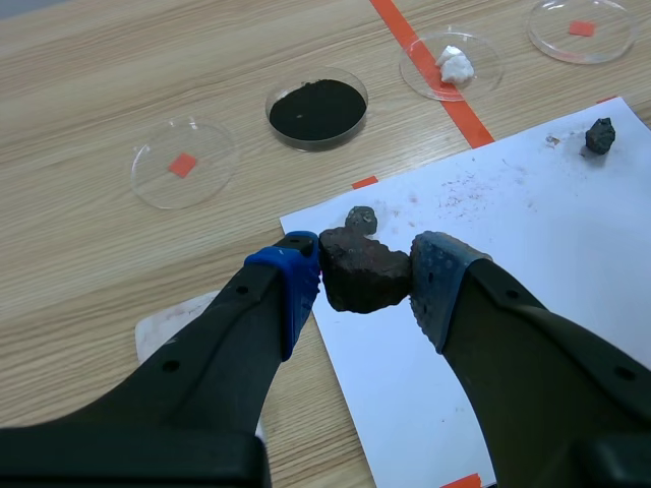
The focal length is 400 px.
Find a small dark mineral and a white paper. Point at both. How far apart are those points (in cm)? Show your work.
Small dark mineral: pixel (361, 217), depth ≈ 27.9 cm
White paper: pixel (528, 264), depth ≈ 27.0 cm
Difference across the image ≈ 11.7 cm
Depth difference = 27.9 − 27.0 = 0.9 cm
Straight-line distance = √(difference across the image² + depth difference²) = √(11.7² + 0.9²) = 11.7 cm
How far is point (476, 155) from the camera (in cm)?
31.5
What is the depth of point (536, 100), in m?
0.34
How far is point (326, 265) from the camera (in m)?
0.14
